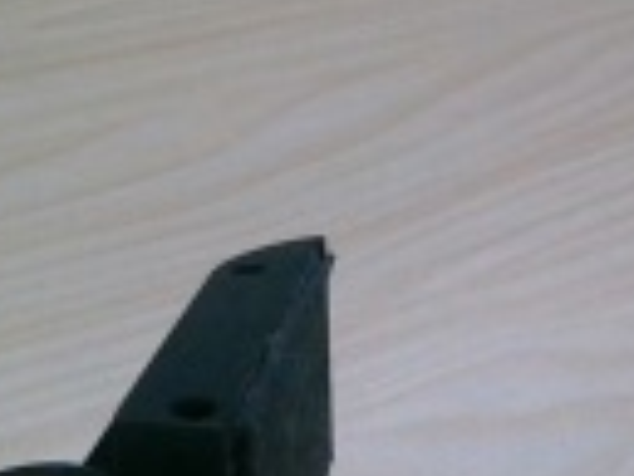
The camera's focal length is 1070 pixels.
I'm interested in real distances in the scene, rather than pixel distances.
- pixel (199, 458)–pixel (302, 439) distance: 2.2 centimetres
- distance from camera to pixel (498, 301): 26.7 centimetres
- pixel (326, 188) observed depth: 29.1 centimetres
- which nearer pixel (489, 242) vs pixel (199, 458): Pixel (199, 458)
